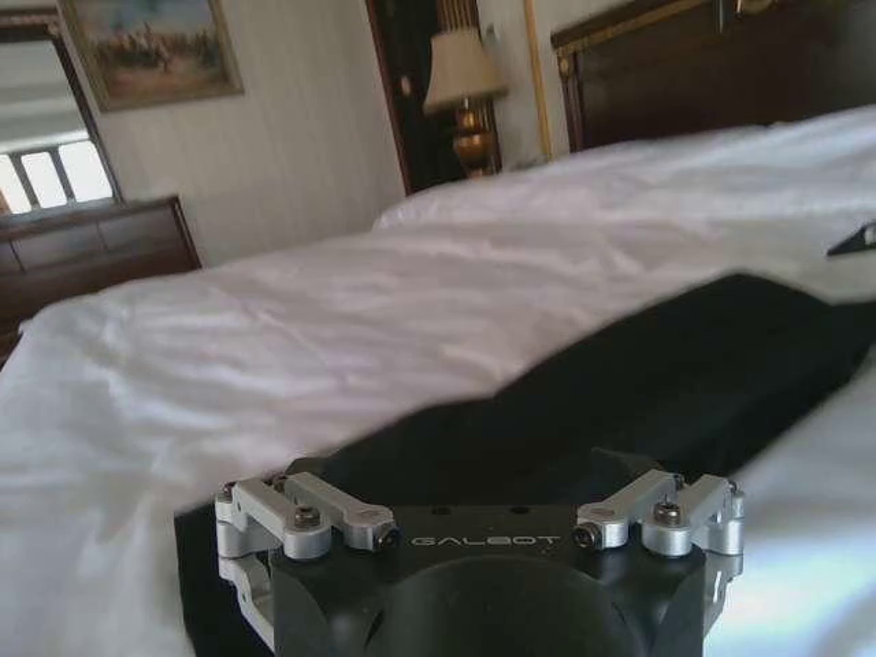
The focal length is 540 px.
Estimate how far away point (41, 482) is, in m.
0.41
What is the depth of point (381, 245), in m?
1.30
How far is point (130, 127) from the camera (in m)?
3.06
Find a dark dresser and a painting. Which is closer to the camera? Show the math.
Dark dresser: at (69, 253), depth: about 262.7 cm
Painting: at (151, 51), depth: about 304.7 cm
Depths: 262.7 < 304.7
Closer: dark dresser
